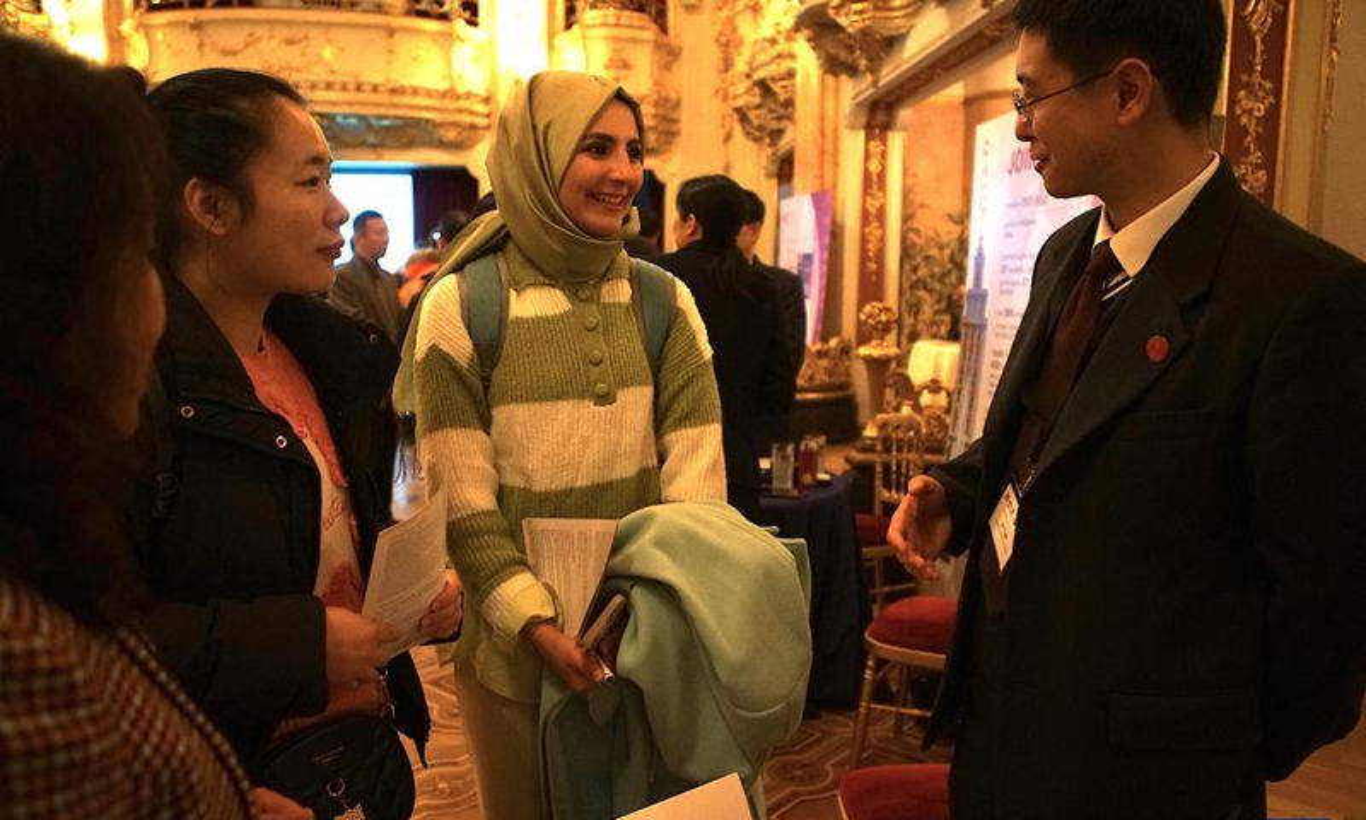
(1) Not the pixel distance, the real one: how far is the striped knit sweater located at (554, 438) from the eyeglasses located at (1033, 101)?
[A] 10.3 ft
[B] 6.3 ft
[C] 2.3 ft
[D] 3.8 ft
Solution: [C] 2.3 ft
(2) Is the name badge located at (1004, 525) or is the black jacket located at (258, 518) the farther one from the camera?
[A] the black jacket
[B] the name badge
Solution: [B] the name badge
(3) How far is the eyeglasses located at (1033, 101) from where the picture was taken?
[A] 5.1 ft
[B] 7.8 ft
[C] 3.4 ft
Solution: [A] 5.1 ft
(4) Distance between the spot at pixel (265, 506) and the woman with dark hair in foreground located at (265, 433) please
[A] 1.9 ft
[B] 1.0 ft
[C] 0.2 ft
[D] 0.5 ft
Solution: [C] 0.2 ft
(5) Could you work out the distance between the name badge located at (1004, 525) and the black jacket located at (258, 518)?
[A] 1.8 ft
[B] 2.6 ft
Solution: [B] 2.6 ft
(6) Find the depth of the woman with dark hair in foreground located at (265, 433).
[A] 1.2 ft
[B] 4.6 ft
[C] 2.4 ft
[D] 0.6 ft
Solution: [B] 4.6 ft
